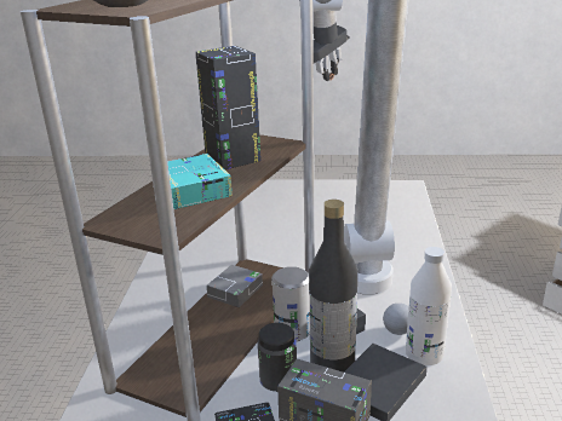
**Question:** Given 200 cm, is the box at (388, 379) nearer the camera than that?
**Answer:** Yes

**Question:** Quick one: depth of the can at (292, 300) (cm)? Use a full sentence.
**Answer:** The can at (292, 300) appears at a camera distance of 104.0 cm.

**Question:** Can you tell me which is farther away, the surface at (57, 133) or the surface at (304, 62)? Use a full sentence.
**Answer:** Of the two, the surface at (57, 133) and the surface at (304, 62), the farther is the surface at (304, 62).

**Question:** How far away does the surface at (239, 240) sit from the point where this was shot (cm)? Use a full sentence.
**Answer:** Relative to the camera, the surface at (239, 240) sits at a depth of 129.9 cm.

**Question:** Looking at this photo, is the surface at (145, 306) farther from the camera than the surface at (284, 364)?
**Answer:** Yes

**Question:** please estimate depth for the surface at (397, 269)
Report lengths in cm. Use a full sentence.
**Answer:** The range from the camera to the surface at (397, 269) is 128.8 cm.

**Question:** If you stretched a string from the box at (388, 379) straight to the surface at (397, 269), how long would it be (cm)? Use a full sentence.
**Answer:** From the box at (388, 379) to the surface at (397, 269) it is 36.4 cm.

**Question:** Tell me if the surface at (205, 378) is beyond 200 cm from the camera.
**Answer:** No

